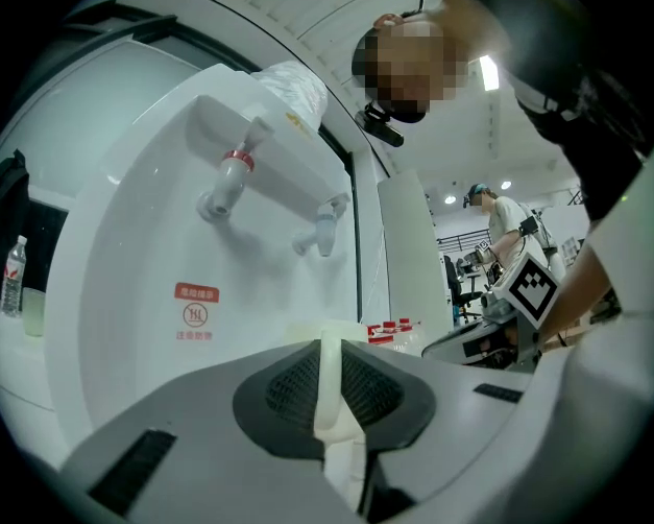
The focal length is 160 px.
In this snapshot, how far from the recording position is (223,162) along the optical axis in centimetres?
8.5

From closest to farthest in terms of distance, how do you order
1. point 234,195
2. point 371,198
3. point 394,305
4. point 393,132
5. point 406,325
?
point 234,195 < point 393,132 < point 406,325 < point 394,305 < point 371,198

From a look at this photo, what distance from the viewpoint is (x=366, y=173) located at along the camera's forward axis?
169.3 cm

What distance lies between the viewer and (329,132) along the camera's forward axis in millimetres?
1660

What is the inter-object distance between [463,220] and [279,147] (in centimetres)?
750.5

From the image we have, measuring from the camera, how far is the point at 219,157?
0.12 m

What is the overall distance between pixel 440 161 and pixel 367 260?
97.49 inches

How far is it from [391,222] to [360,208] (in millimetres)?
402

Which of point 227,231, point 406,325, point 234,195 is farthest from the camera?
point 406,325

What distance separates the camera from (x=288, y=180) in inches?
7.47

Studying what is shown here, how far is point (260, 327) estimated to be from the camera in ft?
0.43

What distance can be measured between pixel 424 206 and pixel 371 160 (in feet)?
3.21

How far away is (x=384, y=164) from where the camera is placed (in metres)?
2.21

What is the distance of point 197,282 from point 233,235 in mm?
51

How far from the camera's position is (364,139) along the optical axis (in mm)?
1744

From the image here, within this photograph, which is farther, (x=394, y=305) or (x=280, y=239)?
(x=394, y=305)

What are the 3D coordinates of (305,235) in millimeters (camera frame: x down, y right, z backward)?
(-32, -26, -186)

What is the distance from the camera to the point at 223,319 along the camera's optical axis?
0.11 metres

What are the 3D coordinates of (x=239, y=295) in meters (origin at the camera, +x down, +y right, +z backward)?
(0.029, -0.074, -0.122)

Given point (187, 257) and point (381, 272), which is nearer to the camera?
point (187, 257)

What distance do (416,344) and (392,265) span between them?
0.66 metres

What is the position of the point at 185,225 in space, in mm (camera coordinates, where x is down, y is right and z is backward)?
(-27, -107, -93)

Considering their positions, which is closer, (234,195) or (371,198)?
(234,195)
